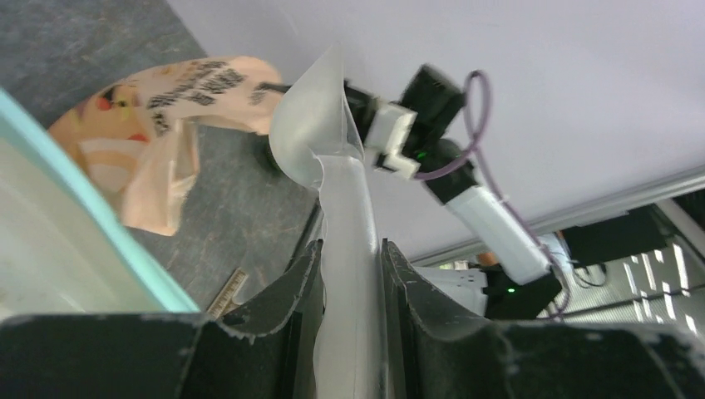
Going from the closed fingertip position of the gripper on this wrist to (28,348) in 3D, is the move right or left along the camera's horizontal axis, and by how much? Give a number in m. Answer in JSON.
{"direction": "left", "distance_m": 0.028}

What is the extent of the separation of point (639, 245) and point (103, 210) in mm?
1100

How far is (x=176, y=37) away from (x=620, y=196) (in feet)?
3.146

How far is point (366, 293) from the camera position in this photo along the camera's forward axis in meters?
0.122

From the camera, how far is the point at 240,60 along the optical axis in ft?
1.441

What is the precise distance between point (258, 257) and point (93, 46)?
15.32 inches

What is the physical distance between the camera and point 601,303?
4.000 metres

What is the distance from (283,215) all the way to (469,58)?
478mm

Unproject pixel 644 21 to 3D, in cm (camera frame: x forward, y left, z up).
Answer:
(61.2, -49.3, 30.9)

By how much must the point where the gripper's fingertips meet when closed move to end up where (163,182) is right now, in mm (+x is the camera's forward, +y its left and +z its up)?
(161, 168, 34)

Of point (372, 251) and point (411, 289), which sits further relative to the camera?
point (372, 251)

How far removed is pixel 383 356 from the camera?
0.109 meters

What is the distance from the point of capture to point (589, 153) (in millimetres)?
754

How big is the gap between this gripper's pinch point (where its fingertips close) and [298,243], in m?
0.611

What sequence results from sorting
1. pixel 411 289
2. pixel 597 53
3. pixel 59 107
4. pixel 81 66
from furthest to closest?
pixel 597 53
pixel 81 66
pixel 59 107
pixel 411 289

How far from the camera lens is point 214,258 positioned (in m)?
0.542

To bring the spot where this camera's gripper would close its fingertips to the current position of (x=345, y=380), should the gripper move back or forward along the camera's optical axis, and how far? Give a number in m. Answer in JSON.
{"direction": "back", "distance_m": 0.046}

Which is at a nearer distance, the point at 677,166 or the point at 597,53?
the point at 597,53

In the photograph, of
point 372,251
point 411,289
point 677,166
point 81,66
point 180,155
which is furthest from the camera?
point 677,166

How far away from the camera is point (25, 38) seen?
41.7 cm

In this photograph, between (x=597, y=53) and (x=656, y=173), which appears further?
(x=656, y=173)

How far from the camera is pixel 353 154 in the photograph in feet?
0.552

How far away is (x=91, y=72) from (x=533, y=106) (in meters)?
0.750

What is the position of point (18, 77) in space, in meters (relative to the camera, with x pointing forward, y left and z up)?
(0.397, 0.378, 0.137)

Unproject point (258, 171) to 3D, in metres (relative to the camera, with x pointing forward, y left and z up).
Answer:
(0.711, 0.198, 0.057)

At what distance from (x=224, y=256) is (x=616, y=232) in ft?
3.086

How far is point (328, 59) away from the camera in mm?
185
